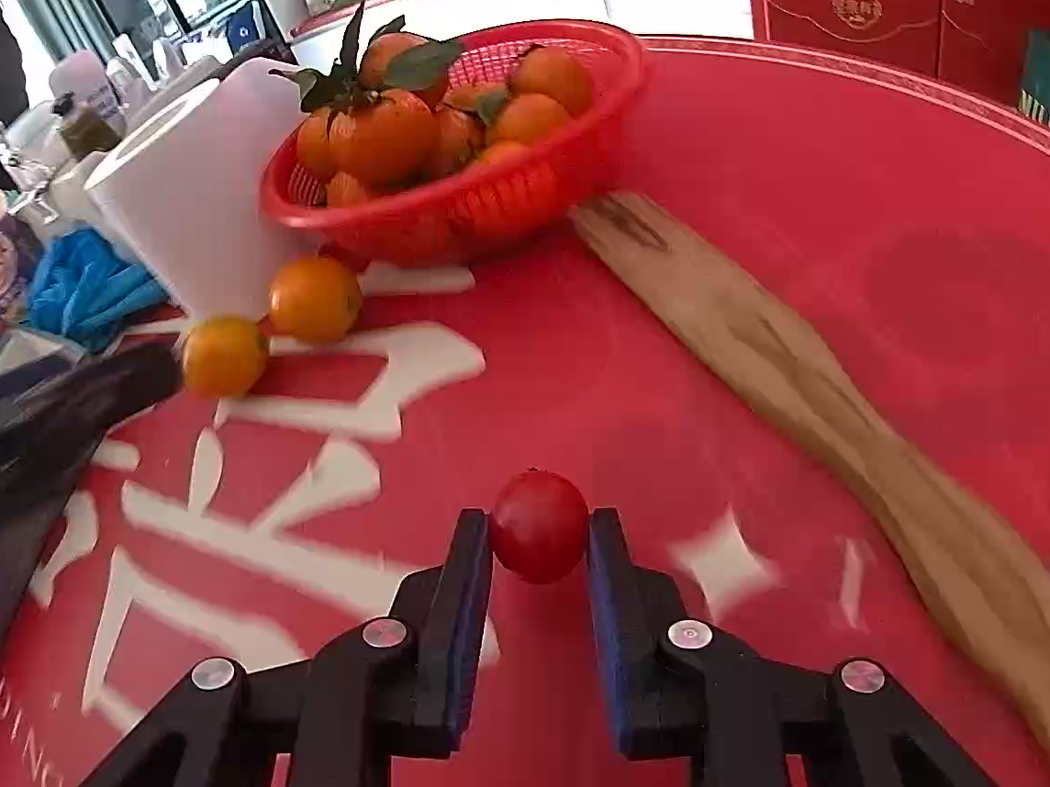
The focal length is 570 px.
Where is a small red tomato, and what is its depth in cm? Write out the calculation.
Location: (539, 526)
Opposite edges: (538, 470), (538, 584)
Size in the image = 584 − 470 = 114 px
Actual size ≈ 2.4 cm
Depth = focal length × actual size ÷ size in the image = 570 × 2.4 ÷ 114 = 12.0 cm
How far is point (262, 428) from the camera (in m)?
0.195
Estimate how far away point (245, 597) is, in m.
0.153
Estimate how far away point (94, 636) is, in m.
0.156
